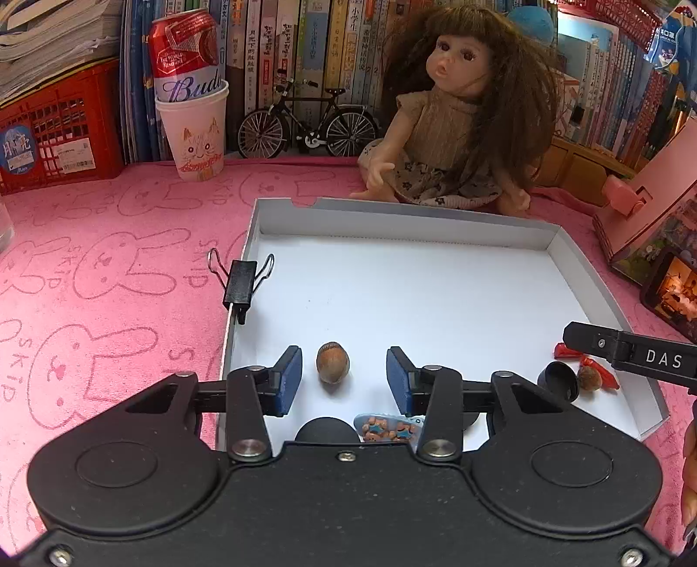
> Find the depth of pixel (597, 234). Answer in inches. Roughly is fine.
14 in
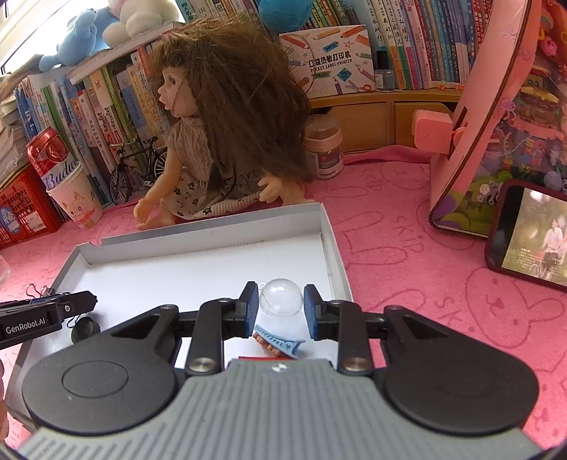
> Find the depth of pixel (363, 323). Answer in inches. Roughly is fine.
3 in
